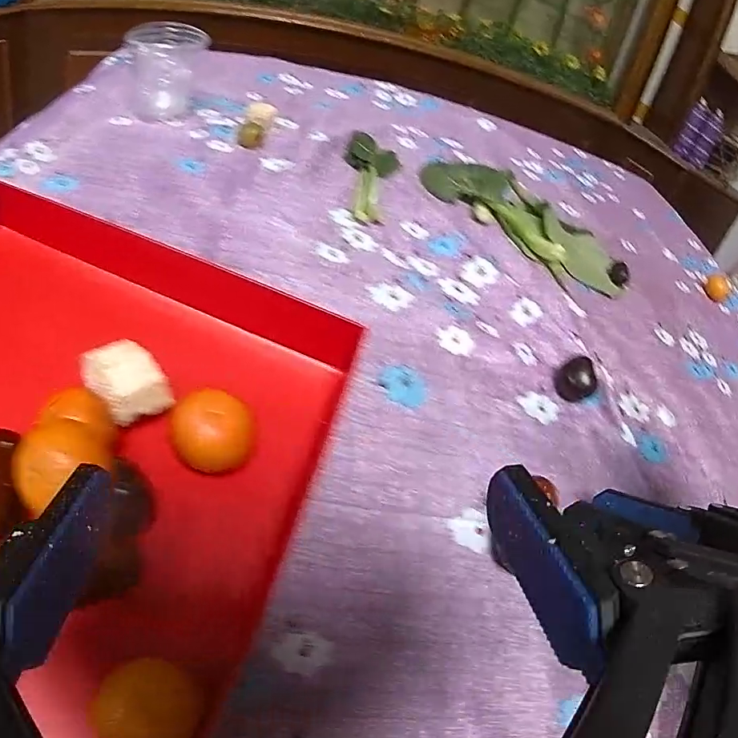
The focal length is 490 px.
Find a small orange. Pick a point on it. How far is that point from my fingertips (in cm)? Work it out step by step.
Where the fingertips would meet: at (301, 459), depth: about 13.1 cm
Small orange: at (212, 425), depth: about 18.4 cm
Forward = object depth - fingertip depth = 18.4 - 13.1 = 5.3 cm
Right of the fingertips: about -3.4 cm
Down from the fingertips: about 0.1 cm
Straight-line distance = sqrt(forward^2 + right^2 + down^2) = sqrt(5.3^2 + (-3.4)^2 + 0.1^2) = 6.3 cm
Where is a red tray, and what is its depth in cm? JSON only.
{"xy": [21, 280], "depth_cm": 24.0}
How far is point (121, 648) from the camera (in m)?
0.14
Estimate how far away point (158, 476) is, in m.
0.19
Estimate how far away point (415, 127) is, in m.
0.55
